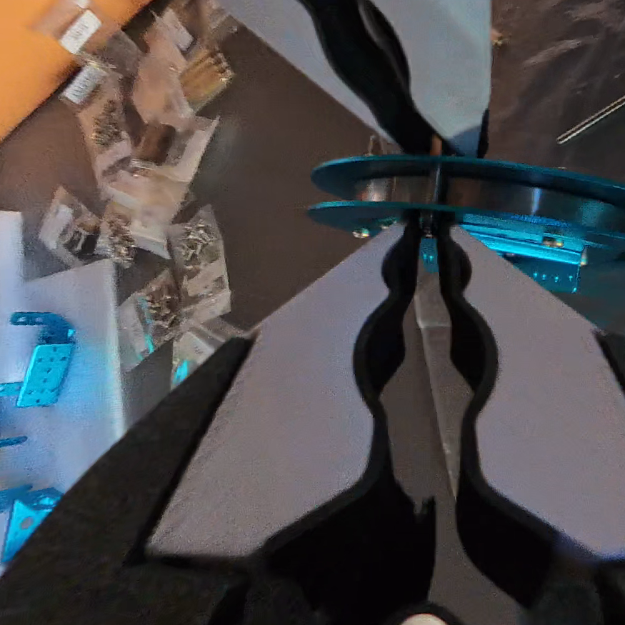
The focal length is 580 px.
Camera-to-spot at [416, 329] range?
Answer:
0.263m
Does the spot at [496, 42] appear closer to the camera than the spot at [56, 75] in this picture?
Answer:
yep
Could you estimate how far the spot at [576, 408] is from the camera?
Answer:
0.076m
